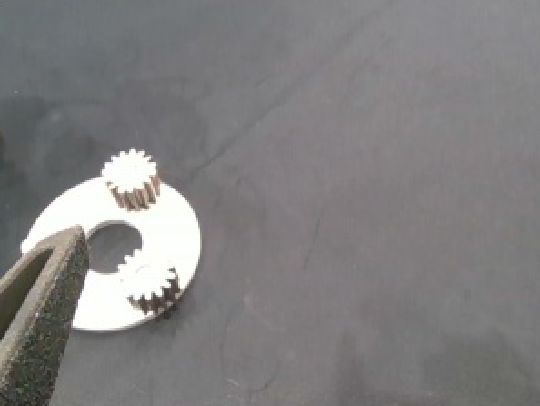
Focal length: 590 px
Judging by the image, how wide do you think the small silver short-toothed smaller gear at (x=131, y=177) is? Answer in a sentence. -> It measures about 3.9 centimetres.
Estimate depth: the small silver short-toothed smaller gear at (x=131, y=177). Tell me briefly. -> About 45.9 centimetres.
